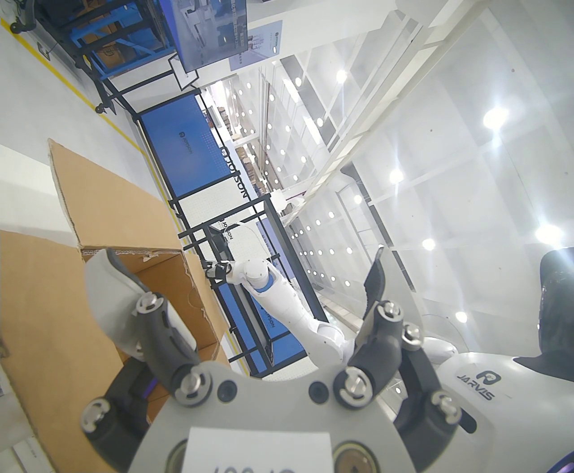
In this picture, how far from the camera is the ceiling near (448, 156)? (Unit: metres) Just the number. 3.80
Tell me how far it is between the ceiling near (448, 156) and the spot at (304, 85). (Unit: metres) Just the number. 3.48
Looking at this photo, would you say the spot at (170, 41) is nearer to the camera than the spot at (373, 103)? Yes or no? Yes
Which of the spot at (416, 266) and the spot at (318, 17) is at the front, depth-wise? spot at (318, 17)
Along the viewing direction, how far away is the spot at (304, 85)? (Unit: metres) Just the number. 4.94
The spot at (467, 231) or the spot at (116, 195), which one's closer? spot at (116, 195)
